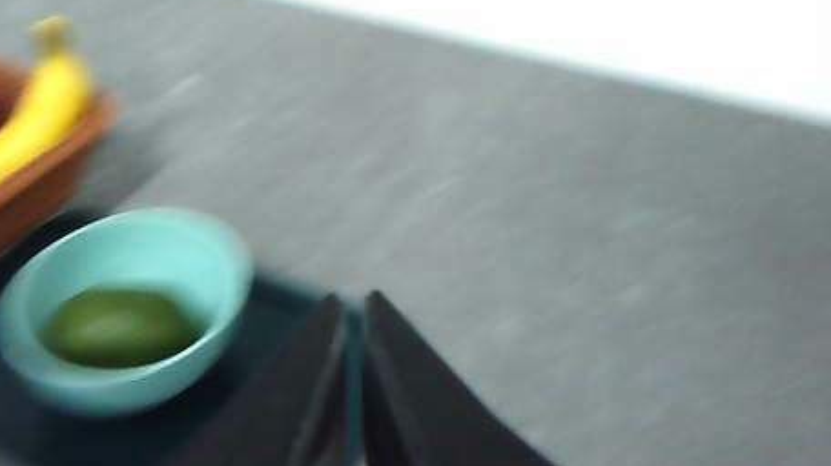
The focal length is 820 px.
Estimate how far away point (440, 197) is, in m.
0.60
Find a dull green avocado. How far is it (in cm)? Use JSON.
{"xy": [106, 326], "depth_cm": 42.1}
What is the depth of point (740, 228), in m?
0.58
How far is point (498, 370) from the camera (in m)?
0.47
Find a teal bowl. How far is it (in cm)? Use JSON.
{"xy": [183, 253], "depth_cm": 48.6}
